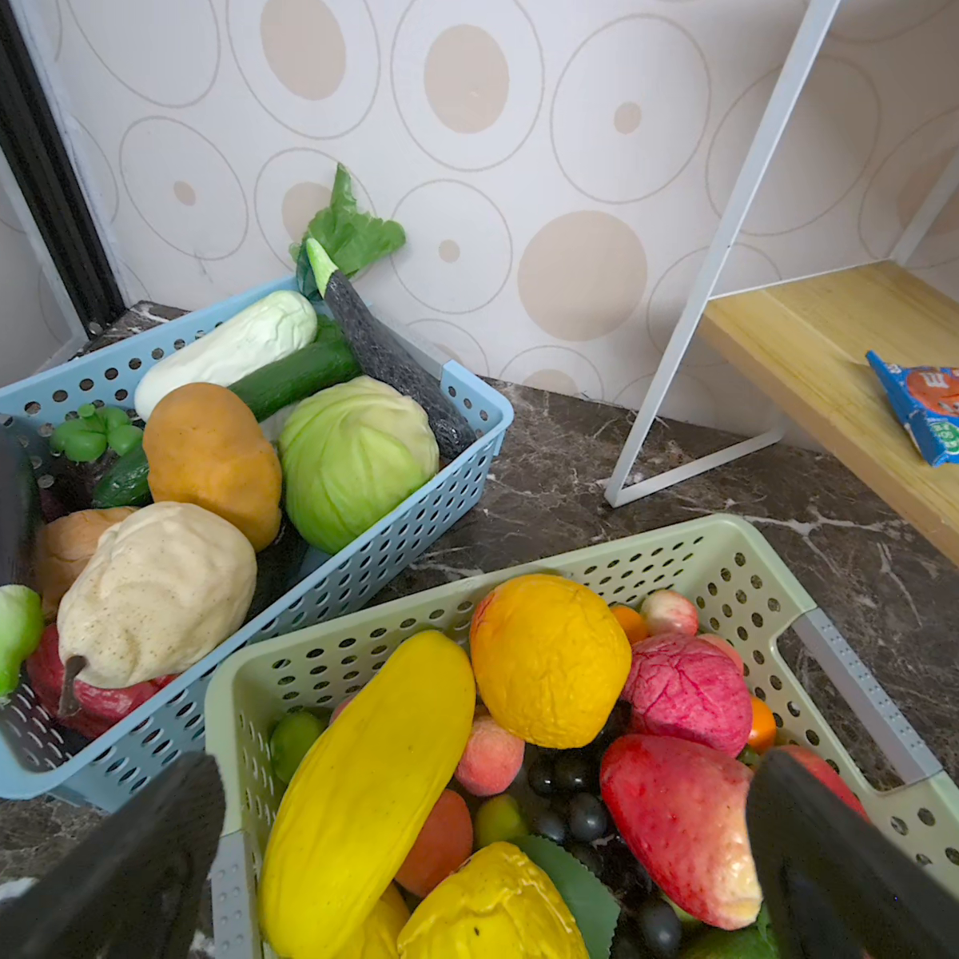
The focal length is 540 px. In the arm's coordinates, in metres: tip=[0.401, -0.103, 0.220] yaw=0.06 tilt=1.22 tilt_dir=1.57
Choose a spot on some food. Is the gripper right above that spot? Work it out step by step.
Food: pixel (547, 637)
Spot straight below the gripper: (410, 910)
Error right in the picture: about 0.047 m
Error up in the picture: about 0.082 m
Picture right, in the arm's axes = (cos(yaw), sin(yaw)) = (cos(0.06), sin(0.06)) = (0.998, 0.060)
Picture up, in the arm's axes = (-sin(yaw), cos(yaw)) = (-0.060, 0.998)
Move = error right * picture right + error up * picture up = 0.047 * (0.998, 0.060) + 0.082 * (-0.060, 0.998) = (0.042, 0.085) m
Target = tip + move = (0.401, -0.103) + (0.042, 0.085) = (0.443, -0.018) m
Length of the move = sqrt(0.042^2 + 0.085^2) = 0.095 m
Lined up (within 0.02 m)? 0.095 >= 0.02, so no
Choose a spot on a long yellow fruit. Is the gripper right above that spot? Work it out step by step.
Long yellow fruit: pixel (377, 767)
Spot straight below the gripper: (410, 910)
Error right in the picture: about -0.018 m
Error up in the picture: about 0.038 m
Picture right, in the arm's axes = (cos(yaw), sin(yaw)) = (cos(0.06), sin(0.06)) = (0.998, 0.060)
Picture up, in the arm's axes = (-sin(yaw), cos(yaw)) = (-0.060, 0.998)
Move = error right * picture right + error up * picture up = -0.018 * (0.998, 0.060) + 0.038 * (-0.060, 0.998) = (-0.020, 0.037) m
Target = tip + move = (0.401, -0.103) + (-0.020, 0.037) = (0.381, -0.066) m
Length of the move = sqrt((-0.020)^2 + 0.037^2) = 0.042 m
Lined up (within 0.02 m)? 0.042 >= 0.02, so no
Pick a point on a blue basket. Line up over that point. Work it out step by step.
Blue basket: pixel (9, 737)
Spot straight below the gripper: (410, 910)
Error right in the picture: about -0.154 m
Error up in the picture: about 0.046 m
Picture right, in the arm's axes = (cos(yaw), sin(yaw)) = (cos(0.06), sin(0.06)) = (0.998, 0.060)
Picture up, in the arm's axes = (-sin(yaw), cos(yaw)) = (-0.060, 0.998)
Move = error right * picture right + error up * picture up = -0.154 * (0.998, 0.060) + 0.046 * (-0.060, 0.998) = (-0.156, 0.037) m
Target = tip + move = (0.401, -0.103) + (-0.156, 0.037) = (0.245, -0.066) m
Length of the move = sqrt((-0.156)^2 + 0.037^2) = 0.160 m
Lined up before the move (within 0.02 m)? 0.160 >= 0.02, so no
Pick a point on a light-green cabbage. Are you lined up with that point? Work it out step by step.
Light-green cabbage: pixel (356, 437)
Spot straight below the gripper: (410, 910)
Error right in the picture: about -0.047 m
Error up in the picture: about 0.183 m
Picture right, in the arm's axes = (cos(yaw), sin(yaw)) = (cos(0.06), sin(0.06)) = (0.998, 0.060)
Picture up, in the arm's axes = (-sin(yaw), cos(yaw)) = (-0.060, 0.998)
Move = error right * picture right + error up * picture up = -0.047 * (0.998, 0.060) + 0.183 * (-0.060, 0.998) = (-0.058, 0.180) m
Target = tip + move = (0.401, -0.103) + (-0.058, 0.180) = (0.343, 0.077) m
Length of the move = sqrt((-0.058)^2 + 0.180^2) = 0.189 m
Lined up (within 0.02 m)? 0.189 >= 0.02, so no
